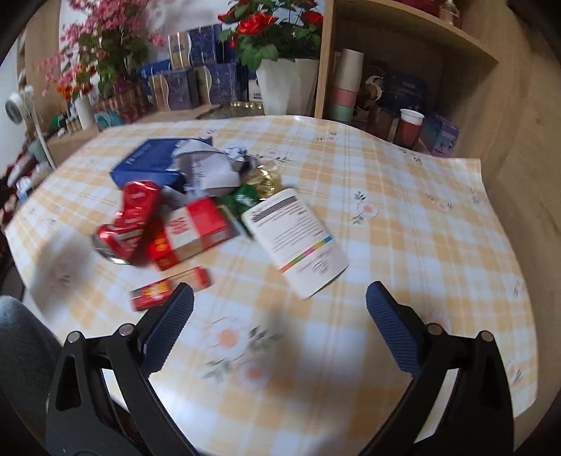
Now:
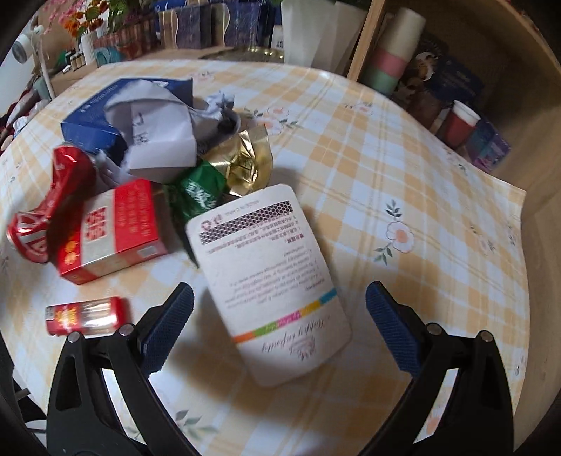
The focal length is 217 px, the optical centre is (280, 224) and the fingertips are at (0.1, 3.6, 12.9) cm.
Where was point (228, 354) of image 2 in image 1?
[277, 282]
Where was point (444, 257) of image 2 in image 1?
[404, 216]
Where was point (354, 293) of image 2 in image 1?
[343, 241]
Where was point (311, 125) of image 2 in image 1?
[296, 157]
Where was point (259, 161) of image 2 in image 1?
[273, 181]
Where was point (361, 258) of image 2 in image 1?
[343, 224]
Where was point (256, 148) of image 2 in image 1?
[270, 174]
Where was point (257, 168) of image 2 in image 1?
[273, 184]
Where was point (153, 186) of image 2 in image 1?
[214, 200]
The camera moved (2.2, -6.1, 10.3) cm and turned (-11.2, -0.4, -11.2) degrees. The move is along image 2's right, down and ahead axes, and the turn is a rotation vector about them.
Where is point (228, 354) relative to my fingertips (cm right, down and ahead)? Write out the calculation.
Same point in image 1: (277, 282)
Lens distortion: too large to triangulate
Estimated depth ~ 10.7 cm
Right of the camera ~ -3.1 cm
Down from the camera ~ 7.5 cm
Offset = (right, down, depth) - fingertips = (-3.1, 7.5, 10.7) - (0.1, 3.6, 12.9) = (-3.2, 3.9, -2.2) cm
Is that point where the fingertips would close? no
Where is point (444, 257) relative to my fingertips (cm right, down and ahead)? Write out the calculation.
Same point in image 1: (404, 216)
Lens distortion: too large to triangulate
Estimated depth ~ 16.6 cm
Right of the camera ~ 16.1 cm
Down from the camera ~ 3.3 cm
Offset = (right, down, depth) - fingertips = (16.1, 3.3, 16.6) - (0.1, 3.6, 12.9) = (16.0, -0.3, 3.7) cm
Is that point where the fingertips would close? no
